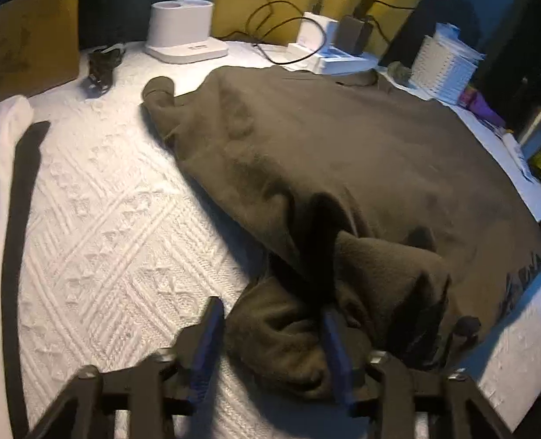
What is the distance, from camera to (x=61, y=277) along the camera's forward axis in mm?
111

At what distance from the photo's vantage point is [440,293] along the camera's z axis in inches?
3.60

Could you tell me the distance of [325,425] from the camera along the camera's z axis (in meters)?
0.10

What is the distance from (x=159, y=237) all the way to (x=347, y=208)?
0.10 meters

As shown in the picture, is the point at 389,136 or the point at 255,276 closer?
the point at 255,276

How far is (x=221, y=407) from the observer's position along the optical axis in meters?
0.10

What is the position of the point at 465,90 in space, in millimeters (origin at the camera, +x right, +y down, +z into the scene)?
(431, -298, 432)

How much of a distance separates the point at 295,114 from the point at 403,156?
0.356 ft

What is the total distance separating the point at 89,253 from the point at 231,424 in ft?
0.38

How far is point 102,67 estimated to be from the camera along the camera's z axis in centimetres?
20.1

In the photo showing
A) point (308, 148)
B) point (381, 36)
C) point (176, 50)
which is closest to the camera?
point (308, 148)

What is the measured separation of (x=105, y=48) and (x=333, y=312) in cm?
39.9

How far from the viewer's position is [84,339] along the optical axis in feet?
0.32

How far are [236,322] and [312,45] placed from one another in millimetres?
380

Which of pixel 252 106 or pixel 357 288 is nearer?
pixel 357 288

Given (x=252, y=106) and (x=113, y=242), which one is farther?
(x=252, y=106)

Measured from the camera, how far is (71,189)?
5.68 inches

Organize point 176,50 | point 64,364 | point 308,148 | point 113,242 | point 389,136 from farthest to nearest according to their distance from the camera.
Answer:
1. point 176,50
2. point 389,136
3. point 308,148
4. point 113,242
5. point 64,364

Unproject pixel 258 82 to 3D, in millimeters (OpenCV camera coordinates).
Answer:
(-11, -126, 225)

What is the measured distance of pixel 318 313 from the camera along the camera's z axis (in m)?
0.11

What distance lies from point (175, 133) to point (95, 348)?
0.15 meters

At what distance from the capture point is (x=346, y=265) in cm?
10.6

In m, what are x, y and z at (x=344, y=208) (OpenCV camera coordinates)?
(0.032, -0.005, 0.115)
